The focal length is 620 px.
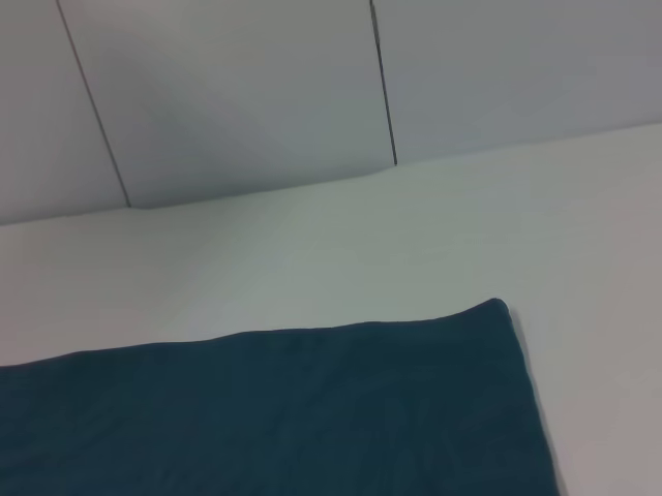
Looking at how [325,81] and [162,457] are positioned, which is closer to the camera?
[162,457]

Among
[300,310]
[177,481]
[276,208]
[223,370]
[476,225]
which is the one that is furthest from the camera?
[276,208]

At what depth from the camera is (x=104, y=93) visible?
847 mm

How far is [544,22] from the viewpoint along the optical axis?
0.765m

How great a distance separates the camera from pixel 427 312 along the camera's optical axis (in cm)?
50.4

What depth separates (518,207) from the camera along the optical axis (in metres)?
0.663

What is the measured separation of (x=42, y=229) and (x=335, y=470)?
694 mm

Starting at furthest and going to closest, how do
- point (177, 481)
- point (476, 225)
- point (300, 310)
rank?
point (476, 225) → point (300, 310) → point (177, 481)

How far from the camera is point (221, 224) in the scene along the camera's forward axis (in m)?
0.784

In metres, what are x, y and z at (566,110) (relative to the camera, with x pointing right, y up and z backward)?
(0.293, 0.180, -0.807)

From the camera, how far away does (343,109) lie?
82.2 cm

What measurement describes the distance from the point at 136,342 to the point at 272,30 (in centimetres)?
43.8

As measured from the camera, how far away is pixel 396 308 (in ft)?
1.705

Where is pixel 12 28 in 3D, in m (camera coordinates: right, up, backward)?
(-0.423, 0.291, -0.825)

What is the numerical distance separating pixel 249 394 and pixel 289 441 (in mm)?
64

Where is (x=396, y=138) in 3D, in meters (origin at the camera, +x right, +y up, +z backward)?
(0.079, 0.149, -0.835)

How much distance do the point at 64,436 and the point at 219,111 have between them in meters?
0.507

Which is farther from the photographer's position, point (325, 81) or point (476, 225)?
point (325, 81)

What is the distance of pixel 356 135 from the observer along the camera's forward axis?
834 millimetres

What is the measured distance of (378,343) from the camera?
1.549ft

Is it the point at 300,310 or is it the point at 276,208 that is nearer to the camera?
the point at 300,310

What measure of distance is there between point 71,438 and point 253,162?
49.7 cm

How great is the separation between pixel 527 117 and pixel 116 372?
589 millimetres
